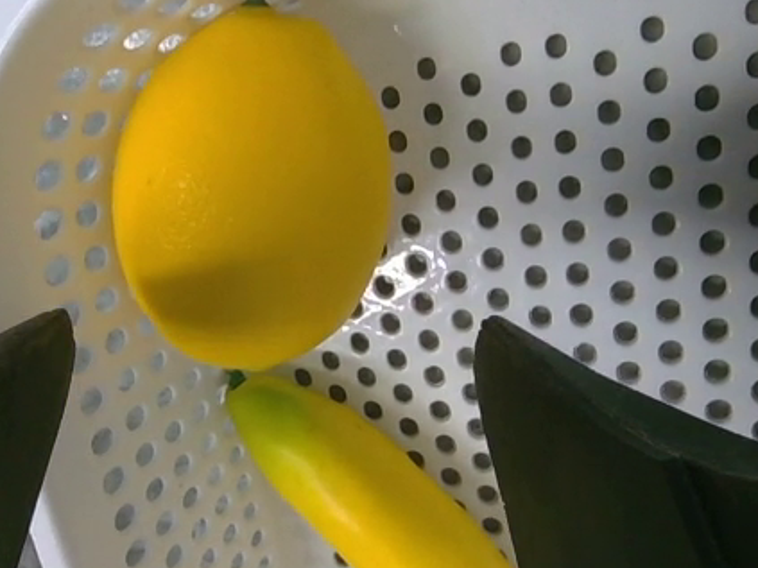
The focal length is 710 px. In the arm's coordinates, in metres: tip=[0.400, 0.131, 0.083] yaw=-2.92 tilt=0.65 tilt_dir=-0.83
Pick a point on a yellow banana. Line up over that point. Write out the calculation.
Yellow banana: at (429, 561)
Spot straight below the gripper: (283, 314)
Error right in the picture ≈ 0.032 m
Error up in the picture ≈ -0.081 m
Picture right, in the arm's axes = (cos(yaw), sin(yaw)) = (cos(-2.92), sin(-2.92)) = (-0.976, -0.220)
Picture up, in the arm's axes = (-sin(yaw), cos(yaw)) = (0.220, -0.976)
Move = error right · picture right + error up · picture up = 0.032 · (-0.976, -0.220) + (-0.081) · (0.220, -0.976) = (-0.049, 0.072) m
New position = tip + move = (0.400, 0.131) + (-0.049, 0.072) = (0.351, 0.203) m
Length of the move = √((-0.049)² + 0.072²) = 0.087 m
Lined up to begin with (within 0.02 m)? 0.087 ≥ 0.02, so no
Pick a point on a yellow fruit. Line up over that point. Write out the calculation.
Yellow fruit: at (253, 174)
Spot straight below the gripper: (283, 314)
Error right in the picture ≈ -0.004 m
Error up in the picture ≈ 0.033 m
Picture right, in the arm's axes = (cos(yaw), sin(yaw)) = (cos(-2.92), sin(-2.92)) = (-0.976, -0.220)
Picture up, in the arm's axes = (-sin(yaw), cos(yaw)) = (0.220, -0.976)
Move = error right · picture right + error up · picture up = -0.004 · (-0.976, -0.220) + 0.033 · (0.220, -0.976) = (0.011, -0.031) m
New position = tip + move = (0.400, 0.131) + (0.011, -0.031) = (0.411, 0.100) m
Length of the move = √(0.011² + (-0.031)²) = 0.033 m
Lined up to begin with (within 0.02 m)? 0.033 ≥ 0.02, so no
